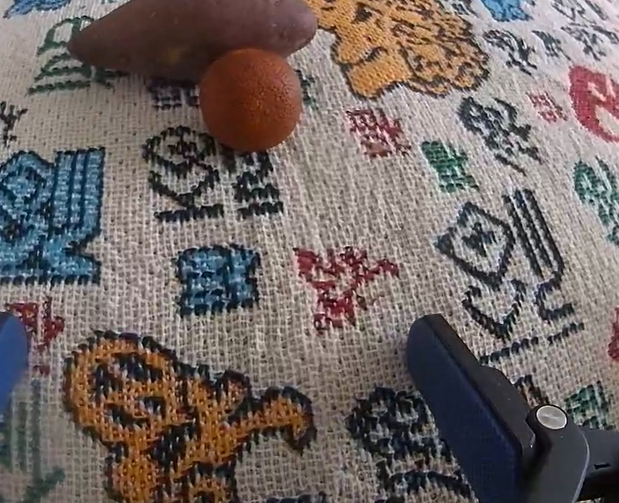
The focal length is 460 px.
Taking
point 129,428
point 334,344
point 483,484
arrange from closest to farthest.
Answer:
point 483,484
point 129,428
point 334,344

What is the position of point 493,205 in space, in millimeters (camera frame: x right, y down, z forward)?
(65, -14, 150)

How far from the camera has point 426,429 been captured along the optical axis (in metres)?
0.11

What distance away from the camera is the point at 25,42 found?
158 mm

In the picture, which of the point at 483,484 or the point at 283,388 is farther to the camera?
the point at 283,388

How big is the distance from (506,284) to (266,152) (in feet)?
0.29

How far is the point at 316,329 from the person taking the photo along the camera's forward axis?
0.12 m

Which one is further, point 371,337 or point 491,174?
point 491,174

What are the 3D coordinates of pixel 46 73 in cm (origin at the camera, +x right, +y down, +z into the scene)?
(-10.3, -7.0, 15.0)

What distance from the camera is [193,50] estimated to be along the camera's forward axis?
13.5 centimetres

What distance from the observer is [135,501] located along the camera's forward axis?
0.298 ft

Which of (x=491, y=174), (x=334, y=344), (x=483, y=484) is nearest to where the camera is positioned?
(x=483, y=484)

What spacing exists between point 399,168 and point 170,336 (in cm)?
9.0

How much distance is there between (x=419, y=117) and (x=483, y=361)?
92 millimetres

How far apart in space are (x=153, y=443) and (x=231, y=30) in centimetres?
12.2

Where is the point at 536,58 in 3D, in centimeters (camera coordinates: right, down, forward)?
(12.4, -9.4, 20.6)

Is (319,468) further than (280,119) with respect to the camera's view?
No

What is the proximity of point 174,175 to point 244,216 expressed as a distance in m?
0.03

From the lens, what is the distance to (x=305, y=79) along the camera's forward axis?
0.550 ft

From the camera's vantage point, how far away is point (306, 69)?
0.556ft

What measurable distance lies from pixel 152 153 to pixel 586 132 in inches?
7.44

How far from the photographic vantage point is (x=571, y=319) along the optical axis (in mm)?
133

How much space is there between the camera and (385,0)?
207 mm
